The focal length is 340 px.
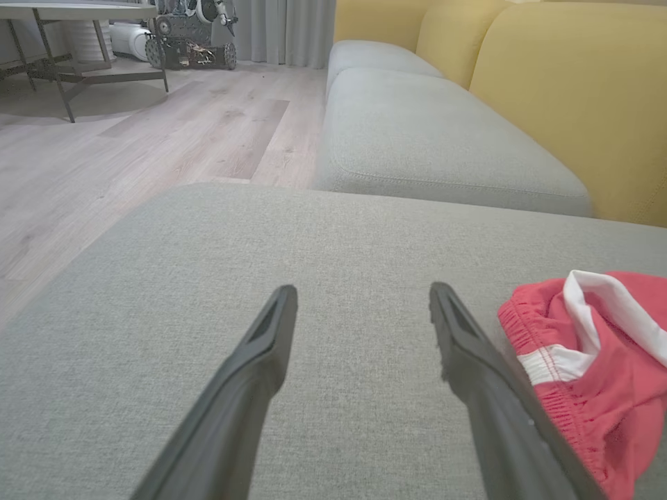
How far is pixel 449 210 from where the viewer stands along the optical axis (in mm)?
449

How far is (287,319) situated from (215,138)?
5.687 ft

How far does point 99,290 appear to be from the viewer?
0.301 m

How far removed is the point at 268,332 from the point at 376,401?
0.161 metres

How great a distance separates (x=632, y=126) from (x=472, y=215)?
0.485m

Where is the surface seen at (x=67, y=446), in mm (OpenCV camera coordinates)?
(-154, 113, 195)

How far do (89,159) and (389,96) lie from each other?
1.167 m

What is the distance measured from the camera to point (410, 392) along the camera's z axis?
0.730 feet

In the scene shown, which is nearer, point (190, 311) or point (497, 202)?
point (190, 311)

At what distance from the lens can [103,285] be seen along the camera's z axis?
0.306 m

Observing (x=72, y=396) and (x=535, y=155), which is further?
(x=535, y=155)

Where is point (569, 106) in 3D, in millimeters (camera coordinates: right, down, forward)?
(592, -363, 807)

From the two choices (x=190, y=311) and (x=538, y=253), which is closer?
(x=190, y=311)

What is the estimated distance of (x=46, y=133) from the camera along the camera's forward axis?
1537mm

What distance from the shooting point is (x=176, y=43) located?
110.38 inches

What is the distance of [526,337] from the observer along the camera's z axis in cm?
20.3

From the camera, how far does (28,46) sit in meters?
2.120

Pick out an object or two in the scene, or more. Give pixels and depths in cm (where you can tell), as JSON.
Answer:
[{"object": "yellow backrest", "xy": [645, 104], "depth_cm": 59.1}, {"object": "table", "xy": [55, 10]}, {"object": "garment", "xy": [638, 354]}]
